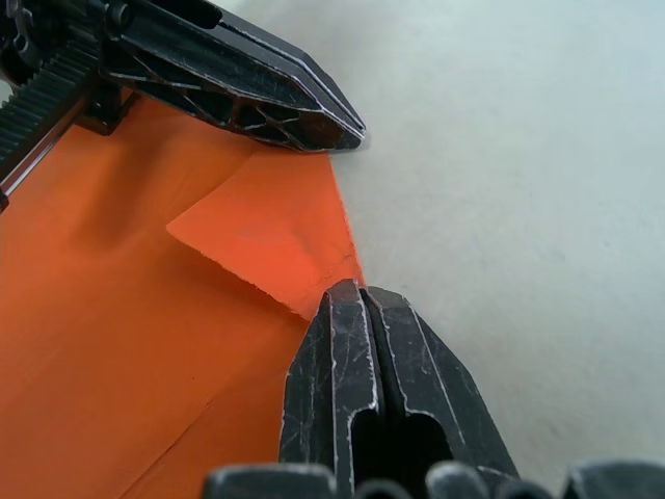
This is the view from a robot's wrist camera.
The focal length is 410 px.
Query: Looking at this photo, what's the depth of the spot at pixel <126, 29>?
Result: 0.104 m.
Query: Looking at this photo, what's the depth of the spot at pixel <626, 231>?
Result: 0.100 m.
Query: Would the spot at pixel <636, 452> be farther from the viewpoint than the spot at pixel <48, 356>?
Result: No.
